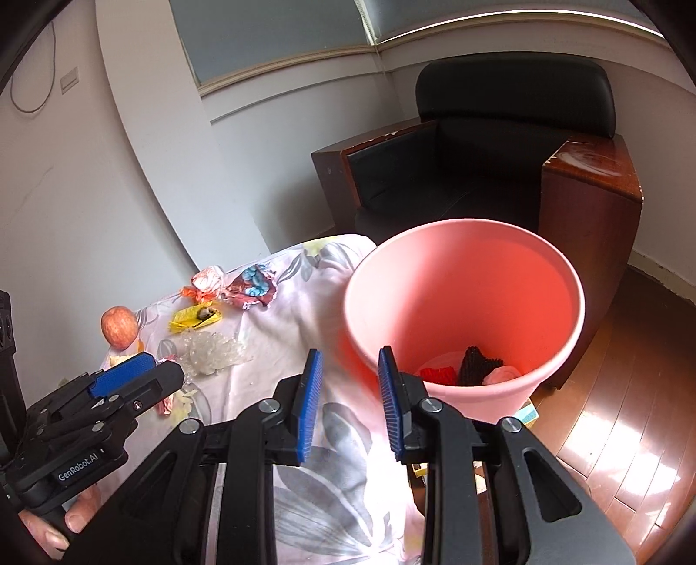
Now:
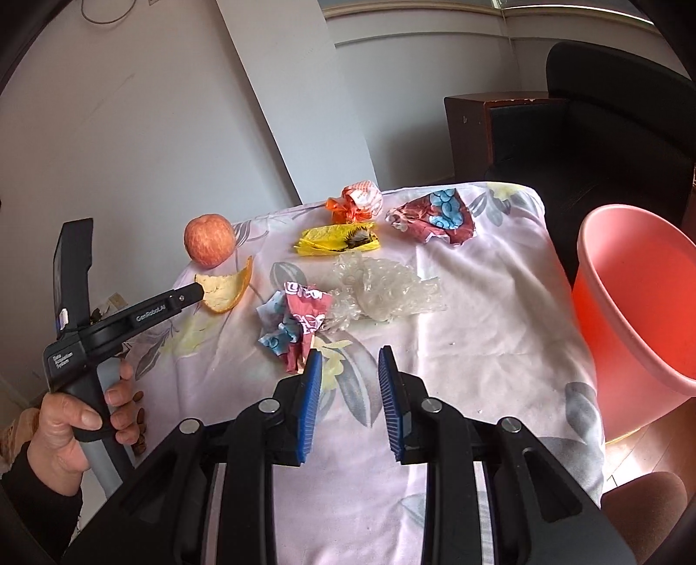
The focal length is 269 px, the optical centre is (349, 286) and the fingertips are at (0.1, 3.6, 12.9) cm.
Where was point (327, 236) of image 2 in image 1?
[186, 317]
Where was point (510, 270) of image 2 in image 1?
[296, 321]
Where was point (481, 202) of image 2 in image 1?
[297, 263]
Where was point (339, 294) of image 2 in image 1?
[181, 360]
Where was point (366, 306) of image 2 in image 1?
[196, 365]
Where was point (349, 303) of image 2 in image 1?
[188, 365]
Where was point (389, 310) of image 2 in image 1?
[206, 366]
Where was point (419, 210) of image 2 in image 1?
[239, 285]
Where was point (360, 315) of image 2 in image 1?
[196, 372]
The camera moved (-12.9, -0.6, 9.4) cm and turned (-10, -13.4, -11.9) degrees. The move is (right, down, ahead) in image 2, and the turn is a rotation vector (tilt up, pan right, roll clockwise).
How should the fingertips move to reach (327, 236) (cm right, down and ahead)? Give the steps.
Match in image 1: (186, 317)
Lens distortion: too large to triangulate
Estimated depth ≈ 29.4 cm
Right of the camera = (x - centre x) · depth / focal length = (327 - 349) · 29.4 / 269 = -2.4 cm
Down from the camera = (y - centre y) · depth / focal length = (236 - 286) · 29.4 / 269 = -5.5 cm
Offset = (right, down, depth) - fingertips = (-2.4, -5.5, 29.4) - (0.1, 3.6, 12.9) = (-2.5, -9.1, 16.5) cm
Between the fingers? no
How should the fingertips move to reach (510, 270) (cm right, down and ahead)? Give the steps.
Match in image 1: (296, 321)
Lens distortion: too large to triangulate
Estimated depth ≈ 20.2 cm
Right of the camera ≈ 13.9 cm
Down from the camera ≈ -1.3 cm
Offset = (right, down, depth) - fingertips = (13.9, -1.3, 20.2) - (0.1, 3.6, 12.9) = (13.8, -4.9, 7.3) cm
Between the fingers? no
